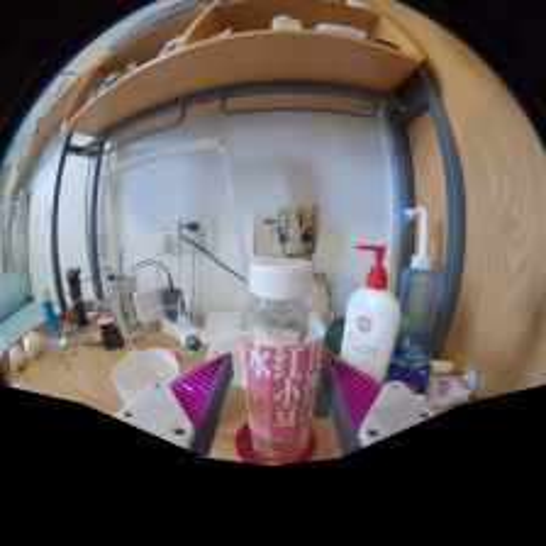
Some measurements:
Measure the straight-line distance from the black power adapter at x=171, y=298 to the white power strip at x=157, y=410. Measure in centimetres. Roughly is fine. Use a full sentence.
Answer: The direct distance between the black power adapter at x=171, y=298 and the white power strip at x=157, y=410 works out to 35 centimetres.
